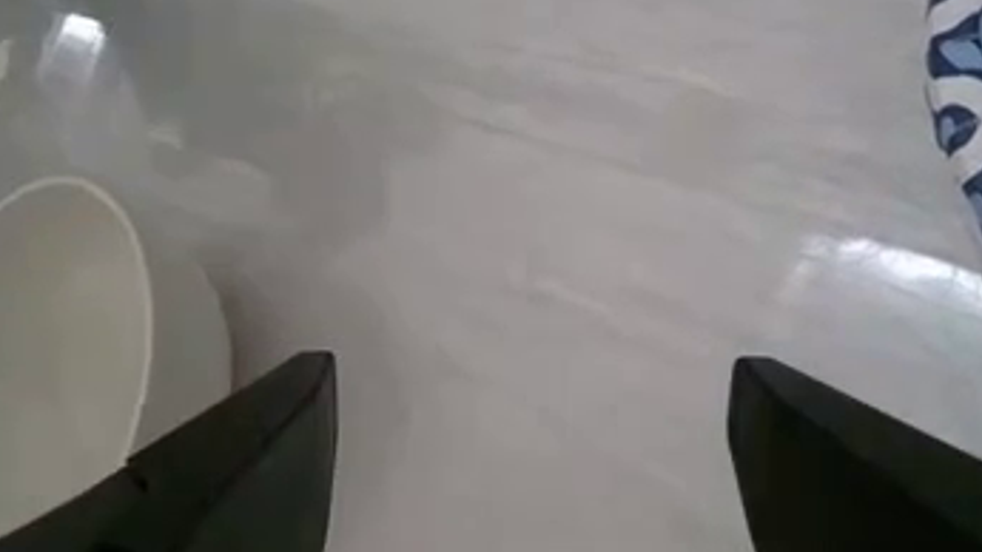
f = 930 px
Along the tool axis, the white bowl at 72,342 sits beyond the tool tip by 26 cm.
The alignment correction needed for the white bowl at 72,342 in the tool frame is 17 cm to the left and 12 cm down.
